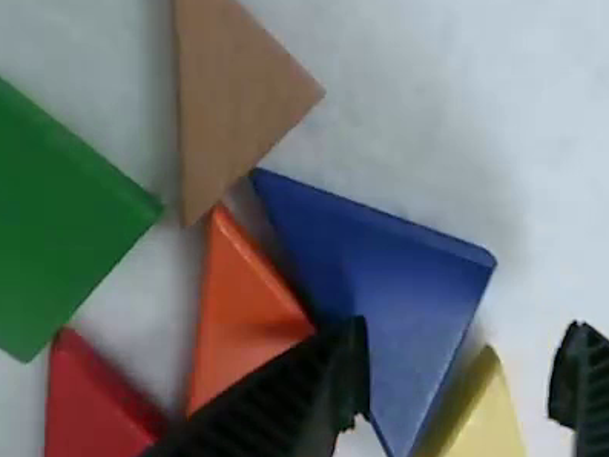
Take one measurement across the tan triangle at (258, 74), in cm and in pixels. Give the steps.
Physical size ≈ 2.1 cm
Endpoints: (179, 79), (307, 72)
Size in pixels = √((307 - 179)² + (79 - 72)²) = 128 px
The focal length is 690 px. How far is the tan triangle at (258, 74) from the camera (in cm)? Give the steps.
Distance from the camera = focal length × physical size / size in pixels = 690 × 2.1 / 128 = 11.3 cm
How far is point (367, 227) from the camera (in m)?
0.12
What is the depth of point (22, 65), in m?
0.11
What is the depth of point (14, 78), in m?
0.11
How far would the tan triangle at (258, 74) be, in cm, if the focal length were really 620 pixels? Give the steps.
Distance from the camera = focal length × physical size / size in pixels = 620 × 2.1 / 128 = 10.2 cm
